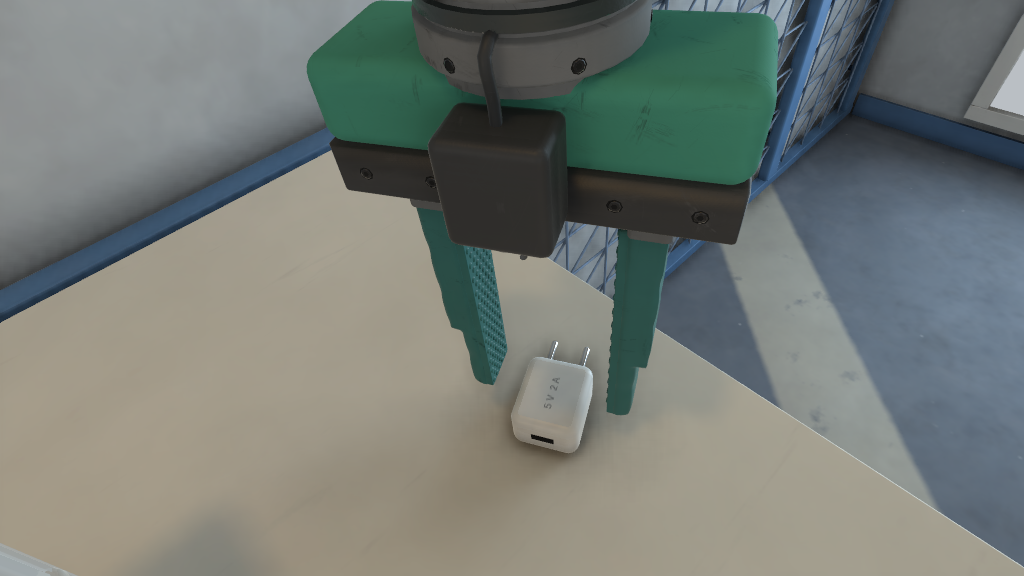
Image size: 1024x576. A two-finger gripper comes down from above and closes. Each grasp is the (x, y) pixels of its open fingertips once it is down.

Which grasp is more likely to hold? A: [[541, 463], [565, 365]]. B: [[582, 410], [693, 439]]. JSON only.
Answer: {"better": "A", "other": "finger_hits_object"}

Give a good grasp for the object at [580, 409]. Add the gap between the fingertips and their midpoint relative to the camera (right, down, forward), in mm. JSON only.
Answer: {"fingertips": [[503, 397], [606, 424]], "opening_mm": 59, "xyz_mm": [23, 67, 300]}

